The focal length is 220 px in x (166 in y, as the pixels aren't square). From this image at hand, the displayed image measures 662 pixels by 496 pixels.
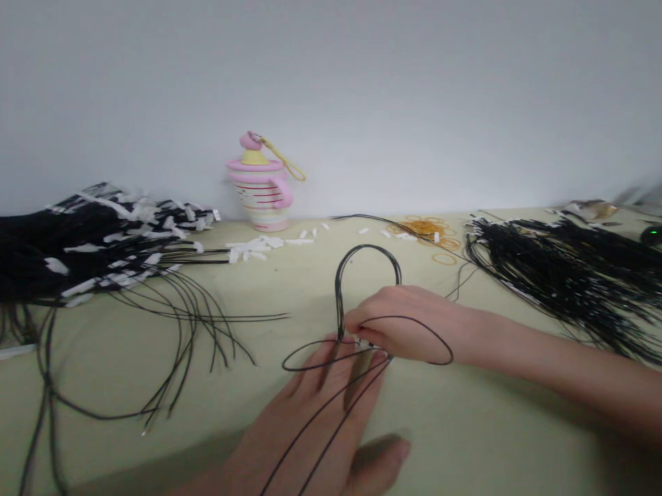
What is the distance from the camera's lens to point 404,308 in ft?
0.497

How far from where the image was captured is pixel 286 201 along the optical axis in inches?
15.50

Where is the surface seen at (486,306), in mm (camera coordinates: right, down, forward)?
(212, 108, 268)

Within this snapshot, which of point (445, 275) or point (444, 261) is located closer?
point (445, 275)

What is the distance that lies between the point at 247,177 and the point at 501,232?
0.556m

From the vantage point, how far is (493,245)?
16.23 inches

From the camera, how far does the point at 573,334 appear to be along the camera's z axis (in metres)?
0.223

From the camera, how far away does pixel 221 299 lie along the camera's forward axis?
1.020 feet

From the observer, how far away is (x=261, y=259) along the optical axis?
0.390 m

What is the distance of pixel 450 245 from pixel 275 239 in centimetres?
35.6

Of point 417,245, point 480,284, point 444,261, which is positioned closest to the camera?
point 480,284

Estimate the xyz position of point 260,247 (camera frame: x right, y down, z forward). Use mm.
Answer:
(-123, -2, 421)

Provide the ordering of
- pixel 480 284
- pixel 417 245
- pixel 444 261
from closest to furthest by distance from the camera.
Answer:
pixel 480 284
pixel 444 261
pixel 417 245

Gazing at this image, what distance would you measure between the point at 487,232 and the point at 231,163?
55.6 cm

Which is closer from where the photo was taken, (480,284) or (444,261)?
(480,284)

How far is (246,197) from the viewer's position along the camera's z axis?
423 mm

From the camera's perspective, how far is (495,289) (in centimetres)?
29.5

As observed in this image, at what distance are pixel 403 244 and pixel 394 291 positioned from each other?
0.926 ft

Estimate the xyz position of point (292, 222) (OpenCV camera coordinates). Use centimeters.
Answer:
(-8.2, -7.7, 51.5)

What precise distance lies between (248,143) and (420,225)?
1.324ft

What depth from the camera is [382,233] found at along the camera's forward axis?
47.3cm

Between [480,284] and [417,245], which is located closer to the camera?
[480,284]

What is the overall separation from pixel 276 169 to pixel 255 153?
0.043 meters
